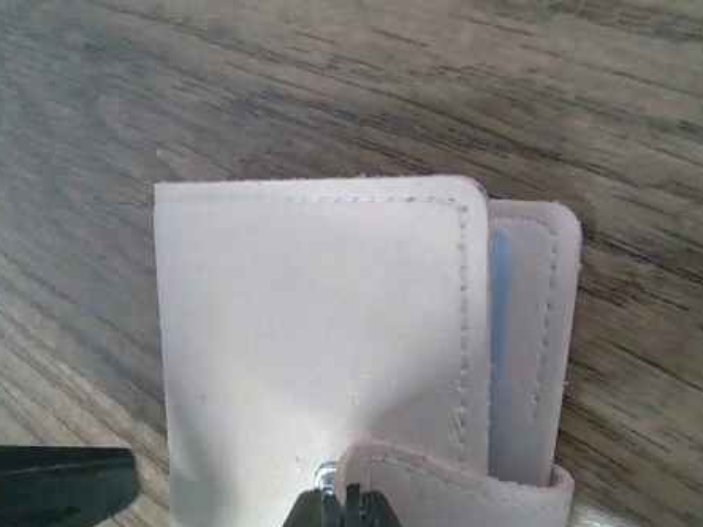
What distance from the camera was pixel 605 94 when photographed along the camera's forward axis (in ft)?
0.301

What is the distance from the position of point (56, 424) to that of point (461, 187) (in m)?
0.152

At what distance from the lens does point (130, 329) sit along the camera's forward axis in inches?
6.11

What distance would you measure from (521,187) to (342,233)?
29mm

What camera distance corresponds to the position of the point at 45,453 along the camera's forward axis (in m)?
0.113

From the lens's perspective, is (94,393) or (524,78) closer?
(524,78)

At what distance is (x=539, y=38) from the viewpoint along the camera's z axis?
9.6 centimetres

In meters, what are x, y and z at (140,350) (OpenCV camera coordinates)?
(-0.054, 0.022, 0.154)

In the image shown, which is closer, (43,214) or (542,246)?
(542,246)

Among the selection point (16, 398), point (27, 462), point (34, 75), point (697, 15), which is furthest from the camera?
point (16, 398)

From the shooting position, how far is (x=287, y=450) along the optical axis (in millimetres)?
107

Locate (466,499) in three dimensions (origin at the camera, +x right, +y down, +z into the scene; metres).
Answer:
(0.017, 0.035, 0.089)

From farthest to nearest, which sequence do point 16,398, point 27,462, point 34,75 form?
point 16,398, point 34,75, point 27,462

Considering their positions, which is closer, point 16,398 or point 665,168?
point 665,168

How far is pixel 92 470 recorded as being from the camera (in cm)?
11.7

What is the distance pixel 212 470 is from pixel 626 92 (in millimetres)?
98

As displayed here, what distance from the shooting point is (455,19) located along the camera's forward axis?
10.2cm

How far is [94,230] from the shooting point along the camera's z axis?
15.8 centimetres

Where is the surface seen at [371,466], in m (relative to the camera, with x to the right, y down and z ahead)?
(0.003, 0.032, 0.095)

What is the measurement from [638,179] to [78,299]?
0.139m

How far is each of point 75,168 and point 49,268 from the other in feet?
0.103

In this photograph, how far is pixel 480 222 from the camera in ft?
0.276
